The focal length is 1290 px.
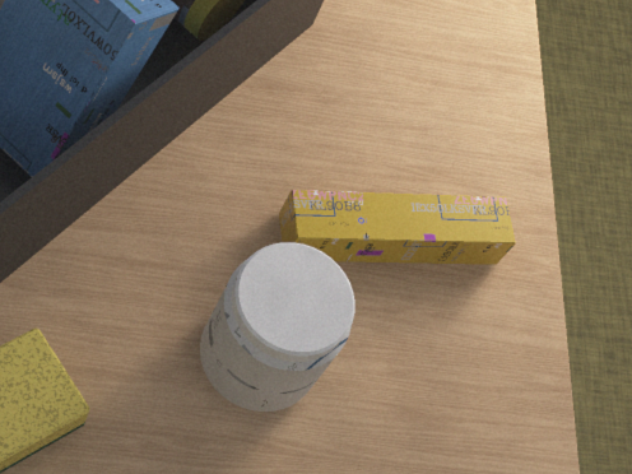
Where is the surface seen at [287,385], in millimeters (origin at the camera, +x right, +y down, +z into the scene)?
(-20, 101, 877)

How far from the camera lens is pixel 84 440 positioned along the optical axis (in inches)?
34.74

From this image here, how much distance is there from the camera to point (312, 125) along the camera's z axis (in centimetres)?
105.4

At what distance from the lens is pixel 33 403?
33.55 inches

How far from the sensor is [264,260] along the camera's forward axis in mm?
861

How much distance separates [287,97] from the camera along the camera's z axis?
1060 millimetres

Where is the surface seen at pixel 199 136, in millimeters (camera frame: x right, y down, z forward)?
(-92, -79, 1019)

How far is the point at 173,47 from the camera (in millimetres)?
1047

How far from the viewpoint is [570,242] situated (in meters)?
1.939

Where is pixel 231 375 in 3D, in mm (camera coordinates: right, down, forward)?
(-59, 95, 888)

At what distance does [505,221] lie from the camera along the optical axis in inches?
39.96

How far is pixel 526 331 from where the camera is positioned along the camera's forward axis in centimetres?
102.2
